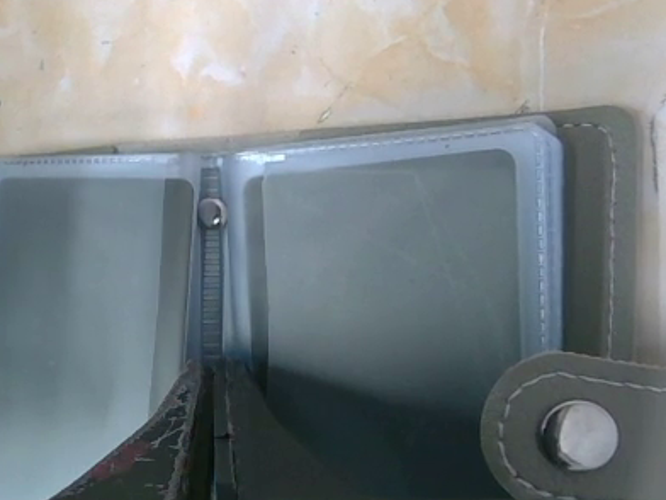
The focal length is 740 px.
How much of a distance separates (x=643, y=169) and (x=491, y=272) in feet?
0.095

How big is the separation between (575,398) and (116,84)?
115 mm

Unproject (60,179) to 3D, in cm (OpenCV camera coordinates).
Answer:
(-6.1, -1.6, 15.8)

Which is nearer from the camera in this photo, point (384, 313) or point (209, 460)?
point (209, 460)

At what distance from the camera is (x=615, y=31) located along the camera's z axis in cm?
12.7

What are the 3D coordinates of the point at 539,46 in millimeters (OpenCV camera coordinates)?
(34, -34, 131)

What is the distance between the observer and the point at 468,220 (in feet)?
0.418

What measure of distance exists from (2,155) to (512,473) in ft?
0.456

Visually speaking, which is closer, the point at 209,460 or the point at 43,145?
the point at 209,460

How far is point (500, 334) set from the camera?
12.6cm

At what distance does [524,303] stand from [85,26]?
11.5 cm

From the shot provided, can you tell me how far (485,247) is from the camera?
12.7 centimetres

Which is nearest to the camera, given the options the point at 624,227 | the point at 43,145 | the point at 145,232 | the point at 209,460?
the point at 209,460

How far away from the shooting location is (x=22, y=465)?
0.166 m

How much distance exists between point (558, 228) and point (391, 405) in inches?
1.61

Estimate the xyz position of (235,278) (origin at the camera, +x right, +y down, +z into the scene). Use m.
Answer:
(-0.020, 0.006, 0.145)

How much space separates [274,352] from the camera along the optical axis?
0.460ft

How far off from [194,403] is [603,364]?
61 mm

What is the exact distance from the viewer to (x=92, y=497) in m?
0.077

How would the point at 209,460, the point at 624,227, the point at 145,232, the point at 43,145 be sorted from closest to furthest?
the point at 209,460
the point at 624,227
the point at 145,232
the point at 43,145

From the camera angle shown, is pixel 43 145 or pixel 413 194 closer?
pixel 413 194

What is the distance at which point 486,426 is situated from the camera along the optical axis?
0.382 ft

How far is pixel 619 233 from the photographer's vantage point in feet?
0.412
